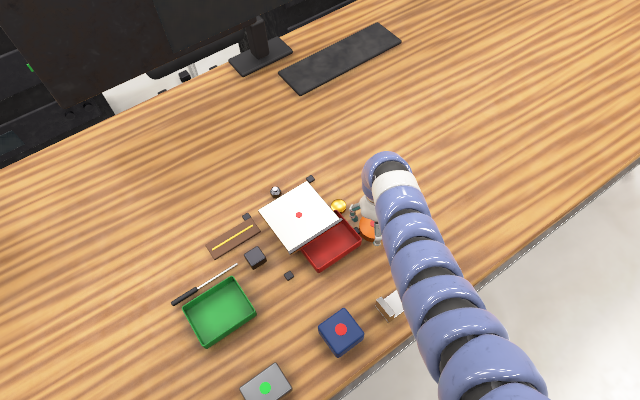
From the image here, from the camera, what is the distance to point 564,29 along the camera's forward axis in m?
1.784

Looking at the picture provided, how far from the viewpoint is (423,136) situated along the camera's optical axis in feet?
4.957

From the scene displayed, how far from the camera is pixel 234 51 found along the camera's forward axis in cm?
298.3

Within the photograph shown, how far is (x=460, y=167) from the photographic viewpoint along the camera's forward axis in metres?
1.435

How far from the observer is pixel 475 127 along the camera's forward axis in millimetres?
1524

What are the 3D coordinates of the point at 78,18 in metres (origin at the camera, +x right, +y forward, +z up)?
(-0.674, 1.225, 0.506)

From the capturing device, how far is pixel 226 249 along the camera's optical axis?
129.6 centimetres

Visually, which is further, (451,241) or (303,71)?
(303,71)

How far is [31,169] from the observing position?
4.920 ft

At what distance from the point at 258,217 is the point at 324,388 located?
1.755 ft

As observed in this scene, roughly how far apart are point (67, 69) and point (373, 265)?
42.23 inches

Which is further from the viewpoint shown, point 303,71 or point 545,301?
point 545,301

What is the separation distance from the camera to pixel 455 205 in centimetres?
135.8

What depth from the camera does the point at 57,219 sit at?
4.550 feet

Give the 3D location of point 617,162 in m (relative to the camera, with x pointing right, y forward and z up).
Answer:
(0.963, 1.421, 0.121)

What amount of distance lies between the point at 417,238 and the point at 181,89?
49.87 inches

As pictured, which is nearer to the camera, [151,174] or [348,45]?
[151,174]

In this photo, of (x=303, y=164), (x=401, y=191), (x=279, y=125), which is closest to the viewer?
(x=401, y=191)

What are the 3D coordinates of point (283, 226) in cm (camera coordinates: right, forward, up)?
(-10.6, 127.3, -7.7)

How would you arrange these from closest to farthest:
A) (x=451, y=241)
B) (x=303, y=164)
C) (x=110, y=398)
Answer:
(x=110, y=398) < (x=451, y=241) < (x=303, y=164)

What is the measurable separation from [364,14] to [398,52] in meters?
0.280

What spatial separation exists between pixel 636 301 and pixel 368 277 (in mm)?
1483

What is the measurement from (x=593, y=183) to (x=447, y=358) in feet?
3.714
